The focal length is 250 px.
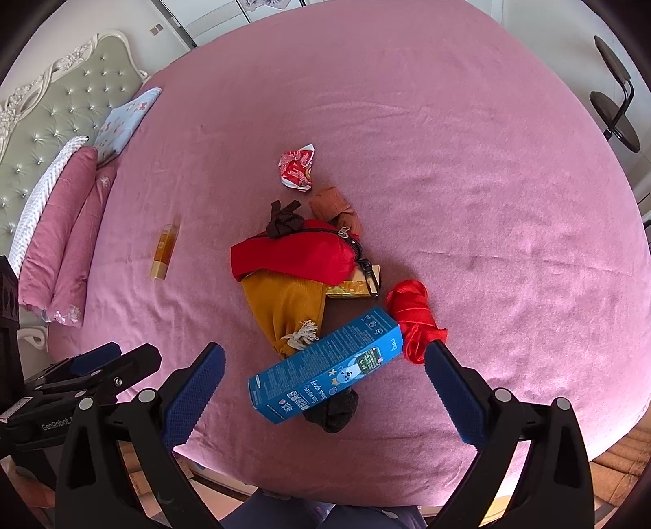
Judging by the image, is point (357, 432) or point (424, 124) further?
point (424, 124)

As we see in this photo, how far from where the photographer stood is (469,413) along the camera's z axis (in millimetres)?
66

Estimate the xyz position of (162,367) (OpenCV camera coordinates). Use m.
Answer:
(-0.300, 0.174, 0.372)

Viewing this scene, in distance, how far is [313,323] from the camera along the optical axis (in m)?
0.261

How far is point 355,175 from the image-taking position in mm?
358

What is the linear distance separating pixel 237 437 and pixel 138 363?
27.3cm

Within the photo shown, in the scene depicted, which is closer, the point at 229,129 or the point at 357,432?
the point at 357,432

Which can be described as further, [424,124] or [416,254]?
[424,124]

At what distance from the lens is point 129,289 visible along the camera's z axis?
469 millimetres

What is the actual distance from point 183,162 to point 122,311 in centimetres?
40.1

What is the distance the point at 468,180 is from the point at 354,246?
8.25 inches

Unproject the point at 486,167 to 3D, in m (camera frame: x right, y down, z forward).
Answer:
(0.249, -0.163, 0.299)

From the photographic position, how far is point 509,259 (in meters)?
0.262

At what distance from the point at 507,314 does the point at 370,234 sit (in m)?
0.213

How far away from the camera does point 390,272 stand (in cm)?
30.7

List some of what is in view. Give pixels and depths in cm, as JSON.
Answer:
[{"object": "red zip pouch", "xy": [293, 254], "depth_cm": 26.9}, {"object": "mustard knitted cloth", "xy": [284, 305], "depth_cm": 27.6}, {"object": "long blue cardboard box", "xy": [325, 366], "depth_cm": 23.0}, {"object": "crumpled red-and-white wrapper", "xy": [296, 167], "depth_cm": 36.7}]

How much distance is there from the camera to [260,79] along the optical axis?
1.732 feet

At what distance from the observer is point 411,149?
0.343 meters
